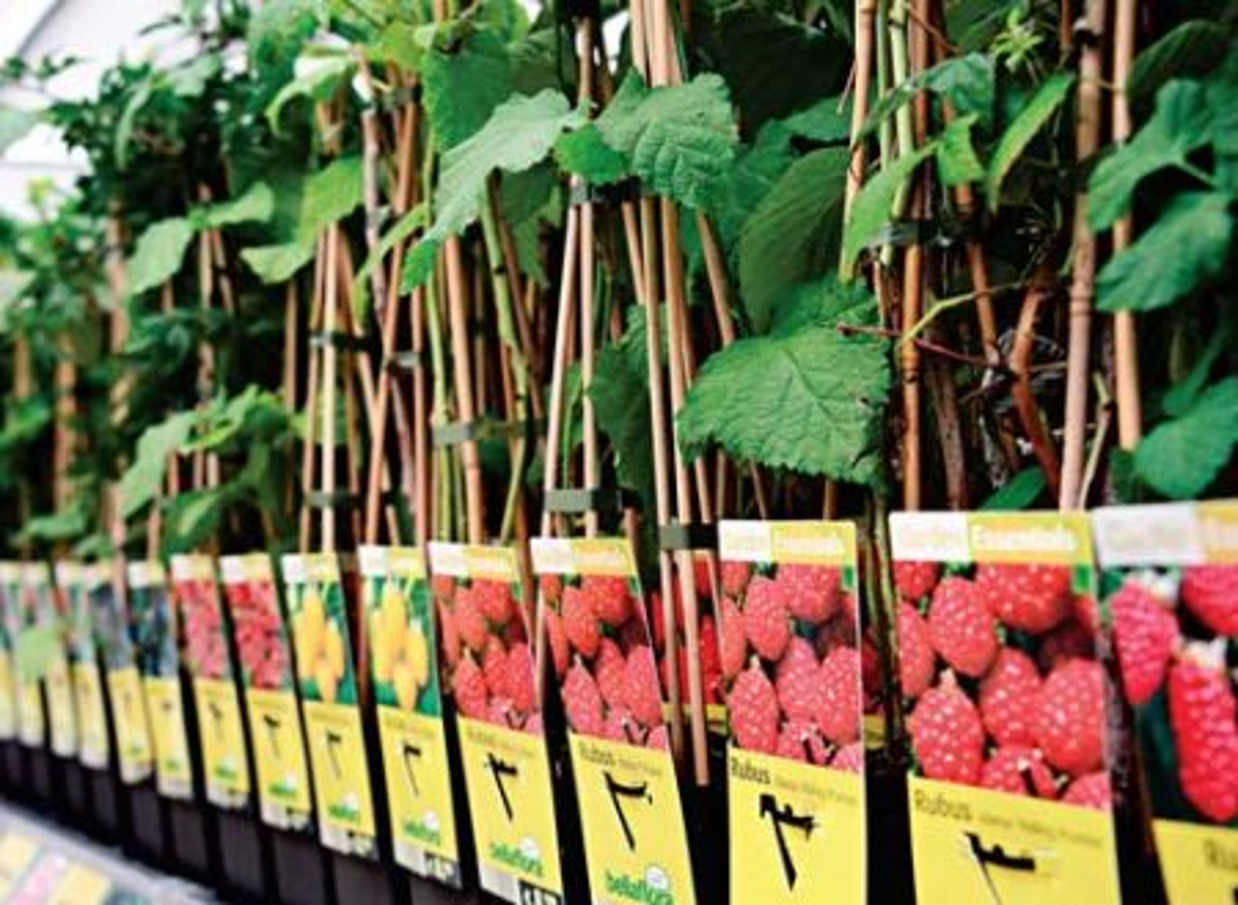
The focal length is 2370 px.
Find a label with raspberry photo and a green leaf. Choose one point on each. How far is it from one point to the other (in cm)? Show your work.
Label with raspberry photo: pixel (496, 719), depth: about 99.7 cm
Green leaf: pixel (793, 402), depth: about 81.2 cm
Gap in the image plane: about 17.0 cm
Depth gap = 99.7 - 81.2 = 18.5 cm
Total distance = sqrt(gap in the image plane^2 + depth gap^2) = sqrt(17.0^2 + 18.5^2) = 25.1 cm
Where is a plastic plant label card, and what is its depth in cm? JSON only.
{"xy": [1005, 708], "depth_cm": 73.2}
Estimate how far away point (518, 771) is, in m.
0.982
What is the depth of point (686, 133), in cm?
83.9
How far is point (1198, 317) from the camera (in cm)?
73.4
